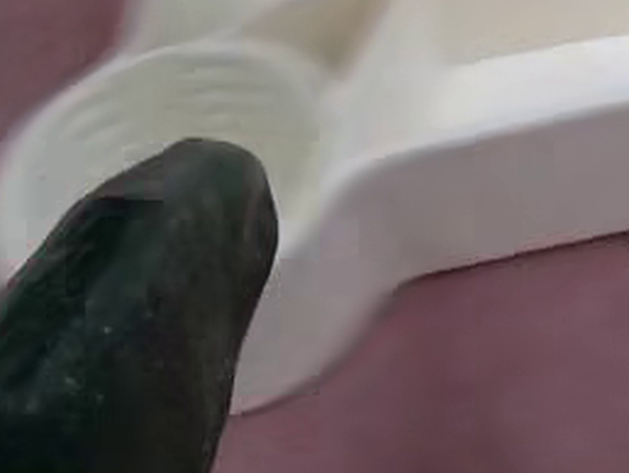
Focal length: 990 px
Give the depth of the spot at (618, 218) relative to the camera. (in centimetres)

approximately 17.2 cm

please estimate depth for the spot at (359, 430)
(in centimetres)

approximately 16.6 cm

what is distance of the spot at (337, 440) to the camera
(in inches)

approximately 6.5 in

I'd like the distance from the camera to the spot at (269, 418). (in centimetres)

approximately 17.1 cm

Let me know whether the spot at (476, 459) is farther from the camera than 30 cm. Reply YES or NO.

NO

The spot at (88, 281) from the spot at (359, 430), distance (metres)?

approximately 0.099 m

